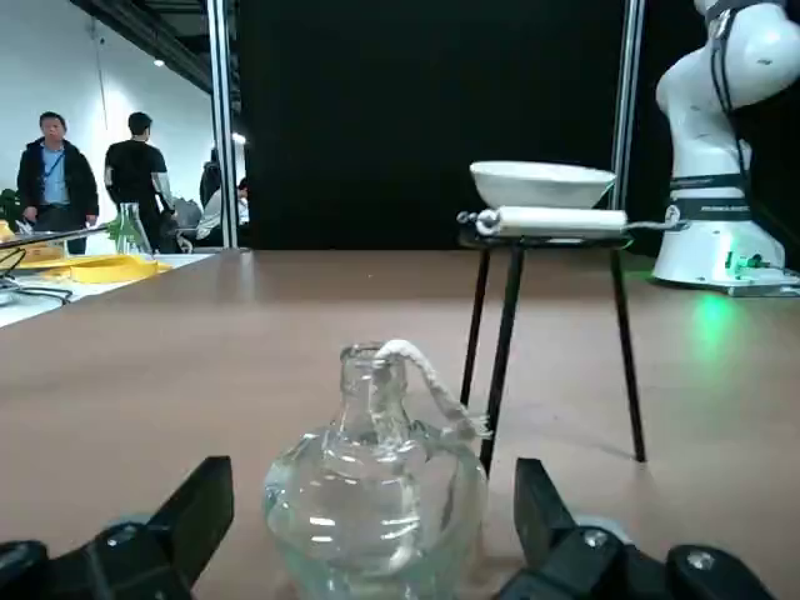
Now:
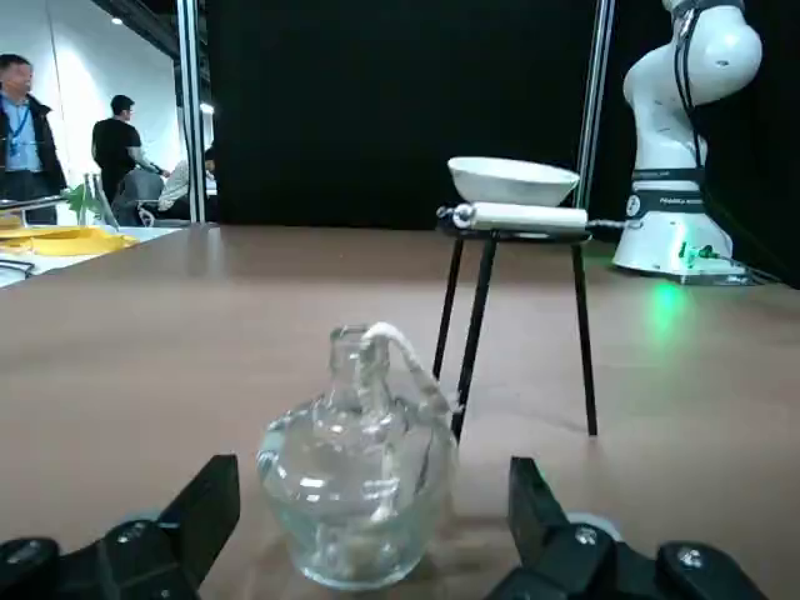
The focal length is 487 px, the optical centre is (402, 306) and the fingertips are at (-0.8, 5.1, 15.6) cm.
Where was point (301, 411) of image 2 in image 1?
[312, 439]
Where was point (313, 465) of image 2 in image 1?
[323, 501]
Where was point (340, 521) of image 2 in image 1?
[355, 566]
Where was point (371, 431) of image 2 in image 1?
[388, 461]
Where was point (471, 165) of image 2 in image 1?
[496, 168]
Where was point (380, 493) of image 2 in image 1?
[399, 532]
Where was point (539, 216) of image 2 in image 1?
[571, 219]
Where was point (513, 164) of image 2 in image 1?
[541, 166]
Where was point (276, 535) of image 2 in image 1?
[284, 579]
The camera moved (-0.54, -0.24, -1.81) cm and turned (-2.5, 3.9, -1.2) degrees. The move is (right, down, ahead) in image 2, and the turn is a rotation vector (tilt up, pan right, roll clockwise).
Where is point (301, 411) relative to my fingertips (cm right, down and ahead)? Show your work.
Same point in image 1: (312, 439)
Lens distortion: small
Corrected for the turn = (312, 439) rotated by (2.5, -3.9, 1.2) degrees = (276, 416)
Shift in x = 276 - 301 = -25 px
Pixels from centre = 276 - 402 = -126 px
Depth = (focal length × move right - pixels from centre × move ahead) / shift = (487 × (-0.54) - (-126) × (-1.81)) / (-25) = (-262.98 - 228.06) / (-25) = -491.04 / (-25) = 19.6 cm
Right of the camera = (x - centre x) × depth / focal length = (301 - 402) × 19.6 / 487 = -4.1 cm
Down from the camera = (y - centre y) × depth / focal length = (411 - 306) × 19.6 / 487 = 4.2 cm
From the fingertips = (right, down, depth) - fingertips = (-4.1, 4.2, 19.6) - (-0.8, 5.1, 15.6) = (-3.3, -0.9, 4.0) cm
If I closed now, would that point be between the fingertips? no
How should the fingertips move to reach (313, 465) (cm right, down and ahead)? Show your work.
Same point in image 1: (323, 501)
Lens distortion: small
Corrected for the turn = (323, 501) rotated by (2.5, -3.9, 1.2) degrees = (286, 477)
Shift in x = 286 - 313 = -27 px
Pixels from centre = 286 - 402 = -116 px
Depth = (focal length × move right - pixels from centre × move ahead) / shift = (487 × (-0.54) - (-116) × (-1.81)) / (-27) = (-262.98 - 209.96) / (-27) = -472.94 / (-27) = 17.5 cm
Right of the camera = (x - centre x) × depth / focal length = (313 - 402) × 17.5 / 487 = -3.2 cm
Down from the camera = (y - centre y) × depth / focal length = (465 - 306) × 17.5 / 487 = 5.7 cm
From the fingertips = (right, down, depth) - fingertips = (-3.2, 5.7, 17.5) - (-0.8, 5.1, 15.6) = (-2.4, 0.6, 1.9) cm
If I closed now, would that point be between the fingertips? no
